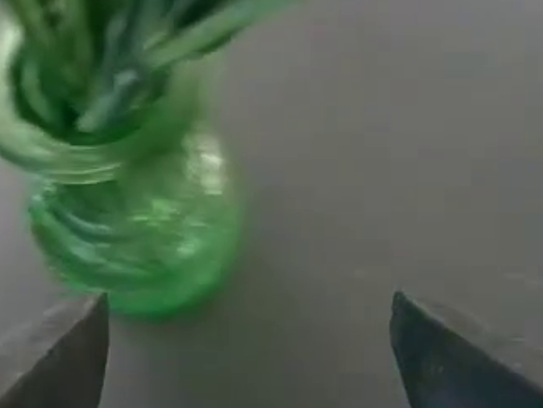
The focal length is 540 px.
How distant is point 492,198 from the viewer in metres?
0.245

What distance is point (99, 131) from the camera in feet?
0.391

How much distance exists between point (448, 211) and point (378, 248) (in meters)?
0.035

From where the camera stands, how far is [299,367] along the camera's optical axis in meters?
0.214

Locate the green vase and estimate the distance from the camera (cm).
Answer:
(121,204), 14.7 cm

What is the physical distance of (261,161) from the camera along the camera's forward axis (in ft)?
0.788

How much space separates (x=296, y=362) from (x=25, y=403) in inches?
6.33

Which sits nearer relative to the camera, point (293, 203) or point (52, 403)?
point (52, 403)

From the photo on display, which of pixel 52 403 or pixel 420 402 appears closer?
pixel 52 403

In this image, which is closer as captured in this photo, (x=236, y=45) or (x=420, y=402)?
(x=420, y=402)

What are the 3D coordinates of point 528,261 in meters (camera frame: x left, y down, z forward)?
(-0.106, 0.024, 0.238)

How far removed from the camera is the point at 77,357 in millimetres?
81

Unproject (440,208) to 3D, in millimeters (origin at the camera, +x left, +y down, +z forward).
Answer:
(-71, 2, 242)

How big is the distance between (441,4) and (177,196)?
0.187m

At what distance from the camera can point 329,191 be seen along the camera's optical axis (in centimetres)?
23.9

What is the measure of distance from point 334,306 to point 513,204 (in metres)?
0.091

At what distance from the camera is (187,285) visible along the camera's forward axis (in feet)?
0.604

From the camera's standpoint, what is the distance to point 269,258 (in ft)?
0.743
